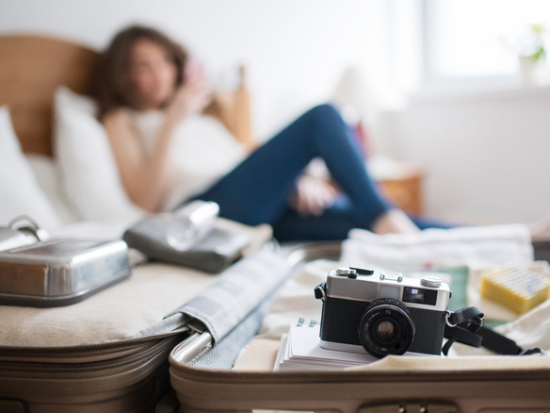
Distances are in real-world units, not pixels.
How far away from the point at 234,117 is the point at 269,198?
2.17 ft

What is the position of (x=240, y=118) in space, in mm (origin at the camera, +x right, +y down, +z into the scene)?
(-132, -341, 1939)

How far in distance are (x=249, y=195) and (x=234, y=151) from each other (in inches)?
15.6

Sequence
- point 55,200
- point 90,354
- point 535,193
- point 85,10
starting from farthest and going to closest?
point 535,193
point 85,10
point 55,200
point 90,354

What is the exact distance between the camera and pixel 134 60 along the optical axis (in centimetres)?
162

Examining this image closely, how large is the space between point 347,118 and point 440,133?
1.65 feet

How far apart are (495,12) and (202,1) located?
55.4 inches

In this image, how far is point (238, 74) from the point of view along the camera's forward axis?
2070mm

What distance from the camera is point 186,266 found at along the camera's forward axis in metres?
0.91

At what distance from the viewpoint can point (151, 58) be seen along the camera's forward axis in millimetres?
1663

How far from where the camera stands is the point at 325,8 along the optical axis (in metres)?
2.46

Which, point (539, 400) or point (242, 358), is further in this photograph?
point (242, 358)

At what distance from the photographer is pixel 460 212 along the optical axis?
8.14 ft

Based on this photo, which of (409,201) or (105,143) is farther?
(409,201)

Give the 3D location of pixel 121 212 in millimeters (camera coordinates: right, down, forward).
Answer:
(-416, 17, 1384)

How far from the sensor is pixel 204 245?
948 millimetres

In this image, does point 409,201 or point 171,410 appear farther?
point 409,201

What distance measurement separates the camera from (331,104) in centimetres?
133

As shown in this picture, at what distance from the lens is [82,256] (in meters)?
0.74

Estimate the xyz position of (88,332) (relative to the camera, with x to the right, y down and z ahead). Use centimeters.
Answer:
(-23, 16, 64)

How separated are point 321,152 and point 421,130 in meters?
1.42

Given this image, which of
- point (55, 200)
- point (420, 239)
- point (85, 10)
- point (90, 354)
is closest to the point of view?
point (90, 354)

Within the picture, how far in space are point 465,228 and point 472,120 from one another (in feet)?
4.27
